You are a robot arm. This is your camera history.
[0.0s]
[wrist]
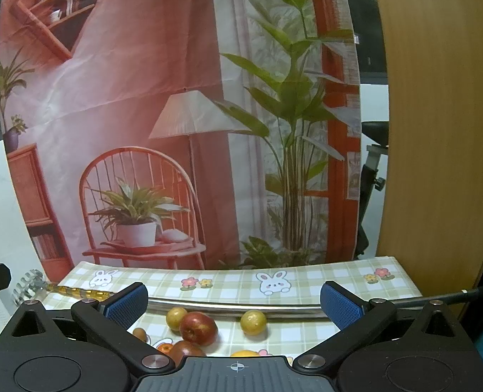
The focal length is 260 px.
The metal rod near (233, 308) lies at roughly 49.6 centimetres from the camera.
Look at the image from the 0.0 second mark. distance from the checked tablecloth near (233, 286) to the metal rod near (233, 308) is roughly 10.8 centimetres
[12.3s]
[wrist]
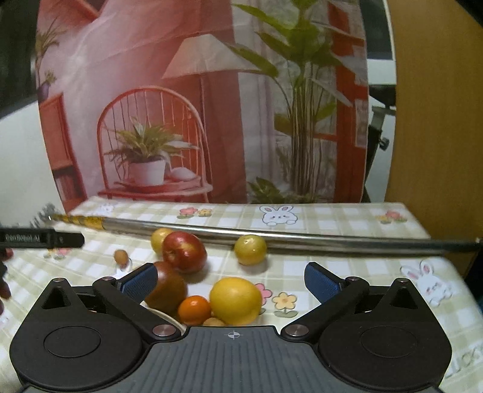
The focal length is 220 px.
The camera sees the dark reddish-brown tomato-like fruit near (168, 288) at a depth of 25.2 centimetres.
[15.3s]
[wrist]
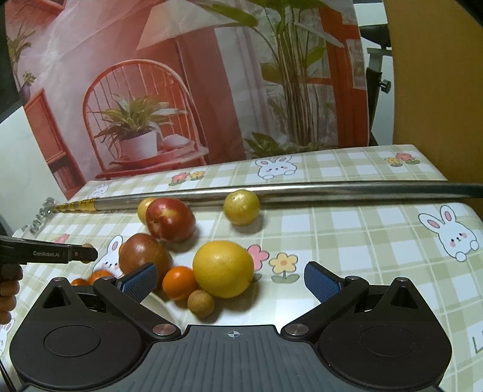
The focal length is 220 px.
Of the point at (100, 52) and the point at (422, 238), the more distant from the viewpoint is the point at (100, 52).
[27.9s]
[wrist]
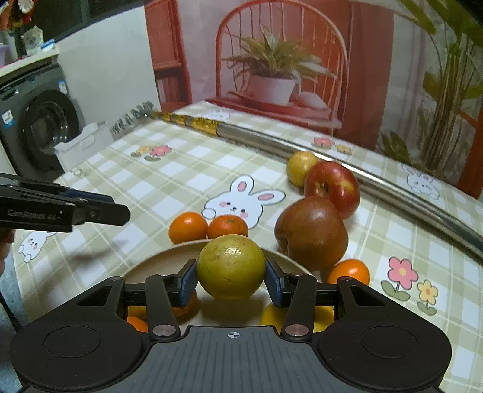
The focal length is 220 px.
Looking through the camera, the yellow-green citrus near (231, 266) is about 12.0 centimetres away.
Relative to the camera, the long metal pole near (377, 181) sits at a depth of 26.2 centimetres.
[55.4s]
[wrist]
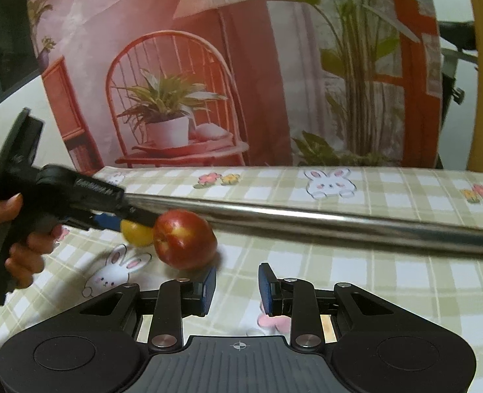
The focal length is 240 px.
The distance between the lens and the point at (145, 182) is 48.5 centimetres.
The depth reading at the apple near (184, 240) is 22.9 centimetres.
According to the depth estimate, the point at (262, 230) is 29.2 centimetres from the camera.
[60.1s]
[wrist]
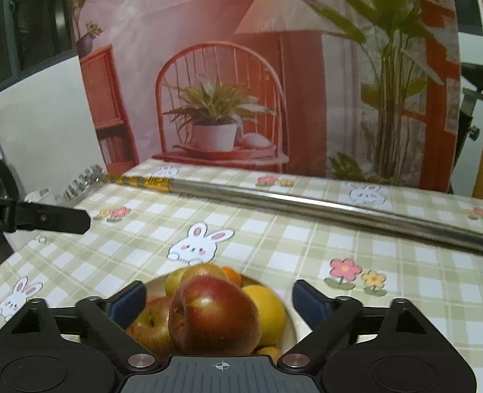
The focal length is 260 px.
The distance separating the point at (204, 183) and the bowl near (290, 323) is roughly 34.1 centimetres.
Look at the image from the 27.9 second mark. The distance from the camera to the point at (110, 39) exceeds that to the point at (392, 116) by 47.8 centimetres.
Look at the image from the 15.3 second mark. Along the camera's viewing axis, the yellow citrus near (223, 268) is 20.5 centimetres out.
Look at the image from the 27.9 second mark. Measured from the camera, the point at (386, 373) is 3.3 centimetres away.
